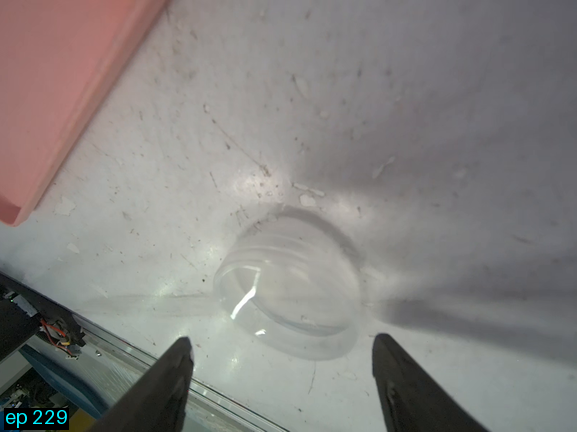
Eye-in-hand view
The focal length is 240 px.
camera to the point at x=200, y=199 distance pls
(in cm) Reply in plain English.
That's 11.0cm.
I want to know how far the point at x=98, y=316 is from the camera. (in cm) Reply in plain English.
Roughly 26.5cm.
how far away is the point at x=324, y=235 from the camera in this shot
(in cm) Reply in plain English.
It's 9.5cm away.
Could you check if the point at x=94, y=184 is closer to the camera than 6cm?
no
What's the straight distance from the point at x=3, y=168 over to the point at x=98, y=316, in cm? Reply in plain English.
Estimated: 16.9cm.
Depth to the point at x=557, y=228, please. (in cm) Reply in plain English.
Looks like 6.6cm.
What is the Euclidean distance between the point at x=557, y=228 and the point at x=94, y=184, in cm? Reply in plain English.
roughly 19.8cm
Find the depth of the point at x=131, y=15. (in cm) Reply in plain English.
7.4cm from the camera.
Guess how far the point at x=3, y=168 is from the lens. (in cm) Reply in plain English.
Looks like 16.5cm.
